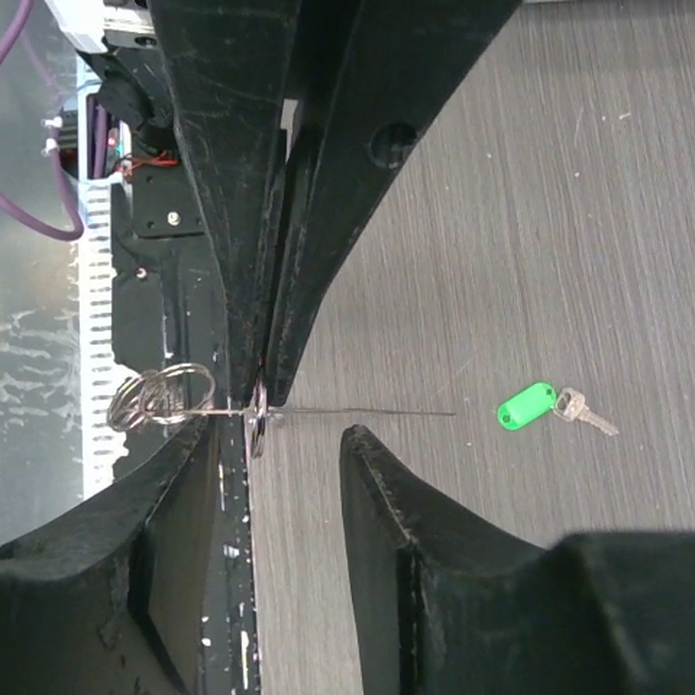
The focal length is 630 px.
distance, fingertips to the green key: 15 inches
